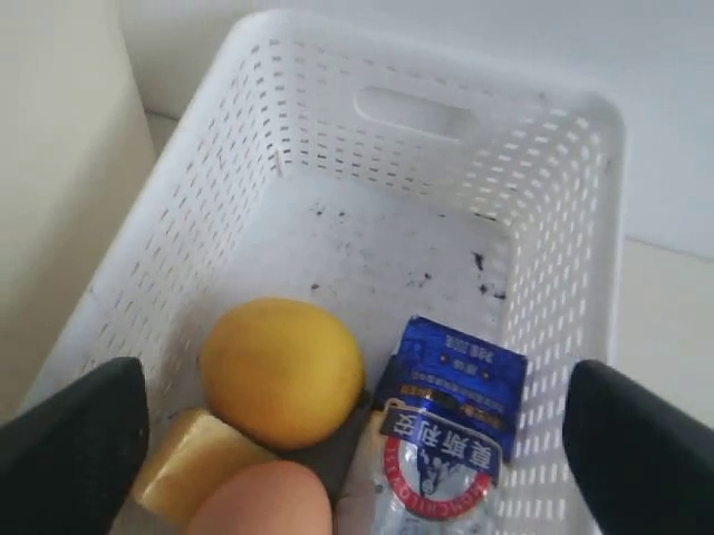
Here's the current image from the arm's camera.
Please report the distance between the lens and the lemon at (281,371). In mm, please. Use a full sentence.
Seen from the camera, the lemon at (281,371) lies at a depth of 184 millimeters.
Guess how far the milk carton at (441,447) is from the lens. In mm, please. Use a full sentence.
The distance between the lens and the milk carton at (441,447) is 179 millimeters.
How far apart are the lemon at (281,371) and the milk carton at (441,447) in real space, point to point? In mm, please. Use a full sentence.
Between the lemon at (281,371) and the milk carton at (441,447), the distance is 58 millimeters.
